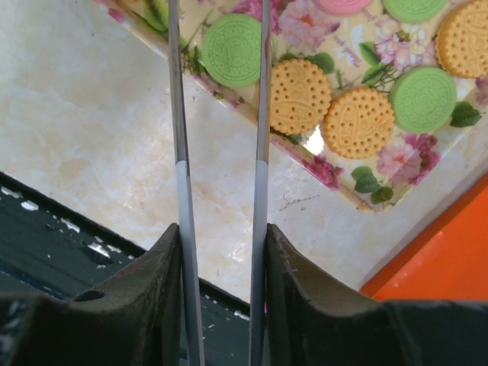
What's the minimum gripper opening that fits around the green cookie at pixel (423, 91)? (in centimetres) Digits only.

4.4

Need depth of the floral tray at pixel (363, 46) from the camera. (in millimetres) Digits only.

216

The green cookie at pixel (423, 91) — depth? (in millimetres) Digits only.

219

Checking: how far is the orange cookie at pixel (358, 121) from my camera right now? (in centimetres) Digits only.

22.0

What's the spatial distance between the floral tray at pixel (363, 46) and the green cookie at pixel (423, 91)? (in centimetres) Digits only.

5.1

